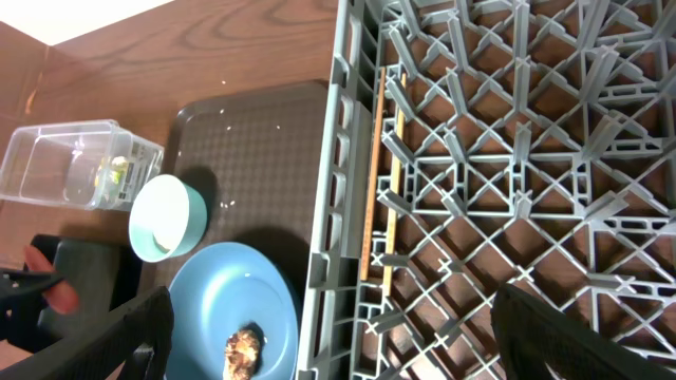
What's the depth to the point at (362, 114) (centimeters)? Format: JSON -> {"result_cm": 37.2}
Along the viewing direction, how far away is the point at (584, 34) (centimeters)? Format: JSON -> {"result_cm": 29.7}
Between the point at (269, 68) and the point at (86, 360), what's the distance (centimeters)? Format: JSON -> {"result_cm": 49.6}
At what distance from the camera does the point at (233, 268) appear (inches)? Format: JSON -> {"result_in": 17.5}
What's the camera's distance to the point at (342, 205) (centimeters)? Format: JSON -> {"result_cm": 33.4}
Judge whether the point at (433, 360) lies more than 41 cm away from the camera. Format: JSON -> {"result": false}
